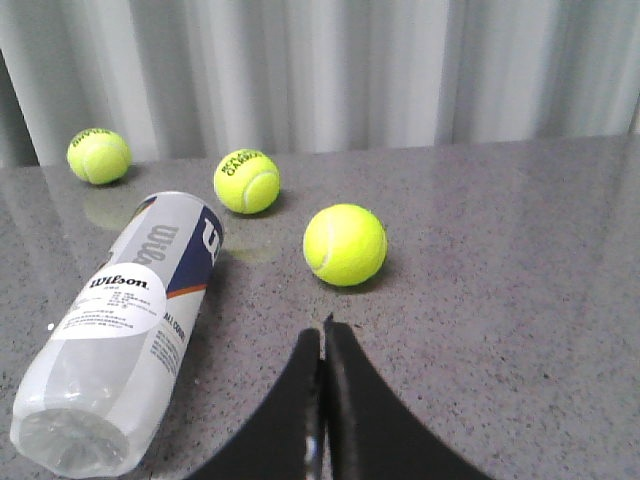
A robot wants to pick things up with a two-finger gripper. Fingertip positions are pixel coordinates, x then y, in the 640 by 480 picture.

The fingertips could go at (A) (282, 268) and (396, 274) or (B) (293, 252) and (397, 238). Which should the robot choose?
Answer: B

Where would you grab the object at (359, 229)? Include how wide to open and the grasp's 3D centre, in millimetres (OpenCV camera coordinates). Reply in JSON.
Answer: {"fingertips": [[290, 248], [398, 254]], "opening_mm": 84, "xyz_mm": [15, 17, 378]}

